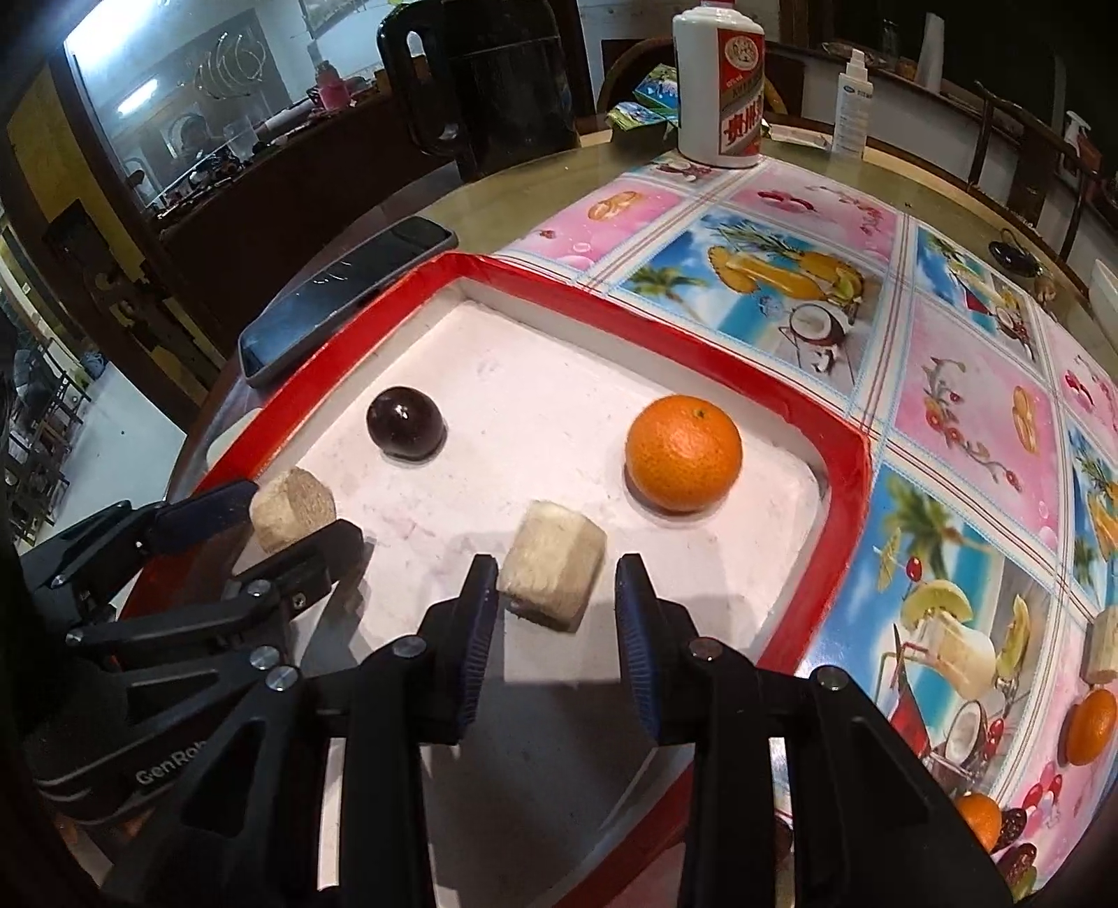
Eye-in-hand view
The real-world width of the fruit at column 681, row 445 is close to 35 mm.
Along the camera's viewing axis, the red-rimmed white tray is 96 mm out.
